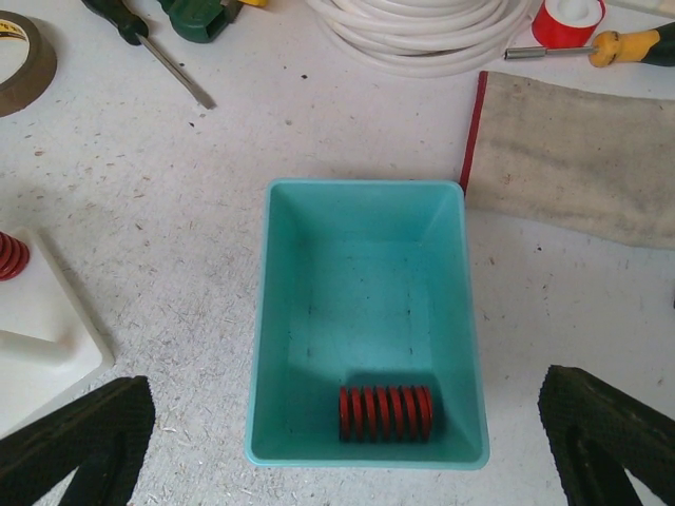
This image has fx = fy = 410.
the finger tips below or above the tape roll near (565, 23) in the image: below
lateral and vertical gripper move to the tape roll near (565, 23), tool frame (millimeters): right by 185, up by 90
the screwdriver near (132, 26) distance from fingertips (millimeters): 373
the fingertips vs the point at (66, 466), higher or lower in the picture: higher
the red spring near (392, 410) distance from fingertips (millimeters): 146
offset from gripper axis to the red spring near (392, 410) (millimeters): right by 30, down by 109
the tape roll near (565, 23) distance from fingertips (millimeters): 379
